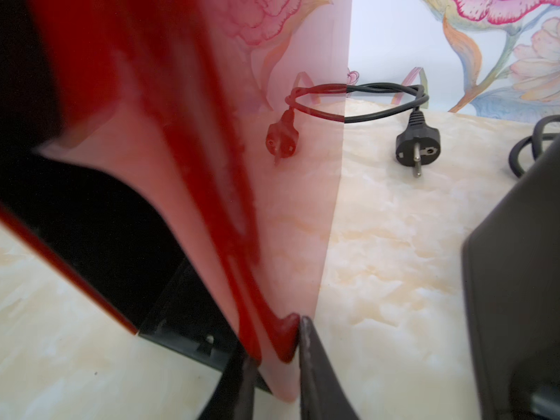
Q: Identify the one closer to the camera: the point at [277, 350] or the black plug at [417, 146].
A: the point at [277, 350]
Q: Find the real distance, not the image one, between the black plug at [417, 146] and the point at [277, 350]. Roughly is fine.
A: 21 cm
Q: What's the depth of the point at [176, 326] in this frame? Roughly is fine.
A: 14 cm
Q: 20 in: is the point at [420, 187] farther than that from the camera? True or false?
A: false
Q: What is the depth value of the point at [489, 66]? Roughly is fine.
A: 29 cm
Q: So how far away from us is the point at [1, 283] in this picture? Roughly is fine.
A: 17 cm
